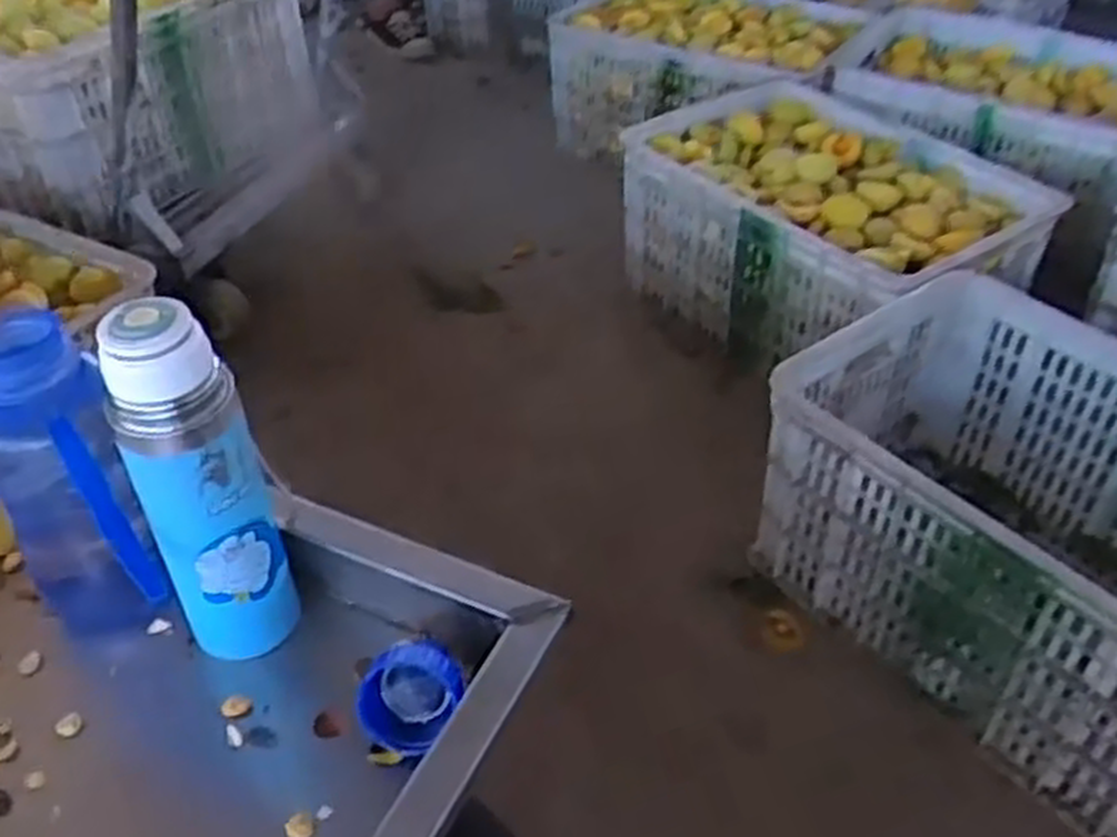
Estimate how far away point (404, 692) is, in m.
0.57
